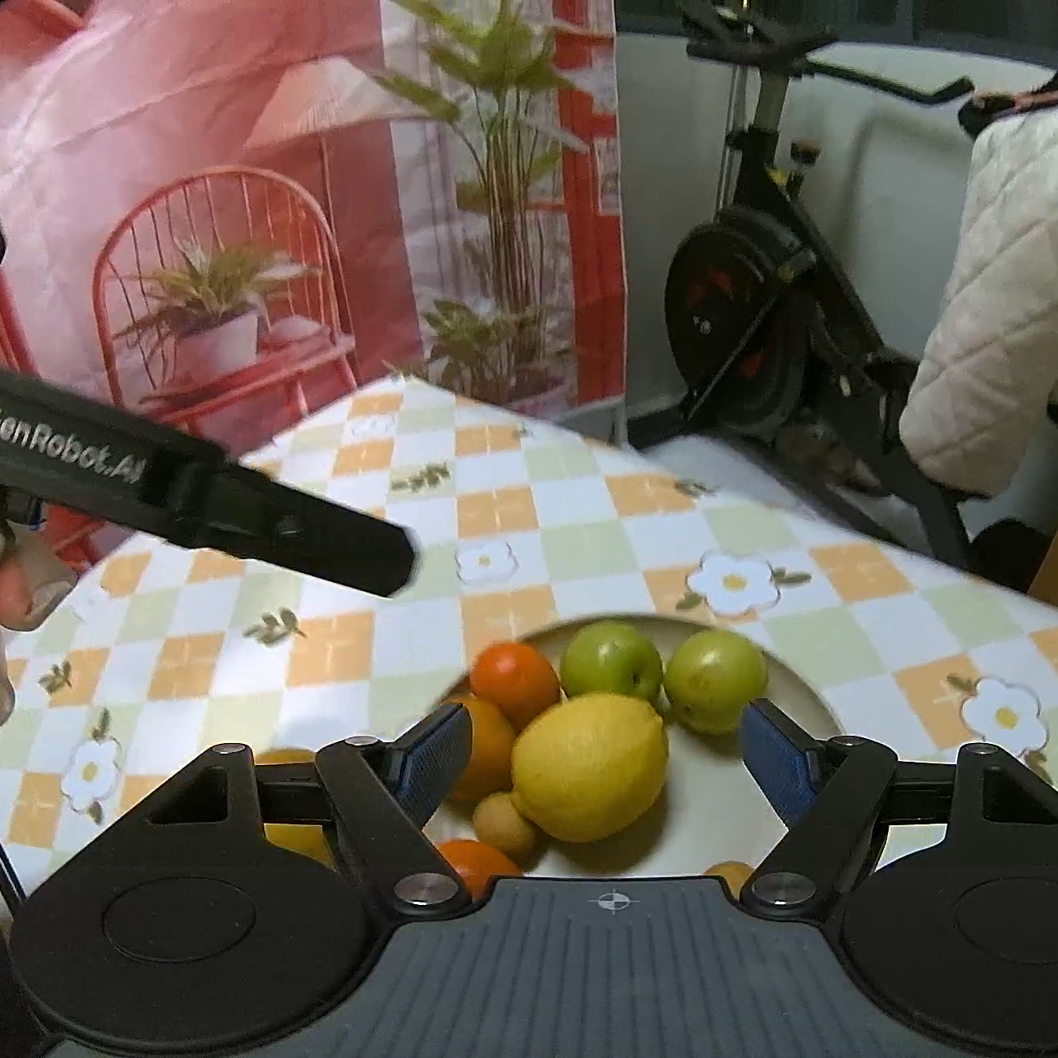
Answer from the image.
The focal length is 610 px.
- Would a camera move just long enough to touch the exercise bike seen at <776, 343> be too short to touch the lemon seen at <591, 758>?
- no
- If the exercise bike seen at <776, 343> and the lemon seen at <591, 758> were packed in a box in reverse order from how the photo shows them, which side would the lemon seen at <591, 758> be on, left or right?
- right
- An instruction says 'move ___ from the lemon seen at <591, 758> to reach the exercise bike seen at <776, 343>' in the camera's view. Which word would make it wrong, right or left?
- left
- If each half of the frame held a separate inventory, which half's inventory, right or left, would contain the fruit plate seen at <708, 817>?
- right
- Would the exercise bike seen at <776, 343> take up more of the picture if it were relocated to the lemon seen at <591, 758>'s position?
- yes
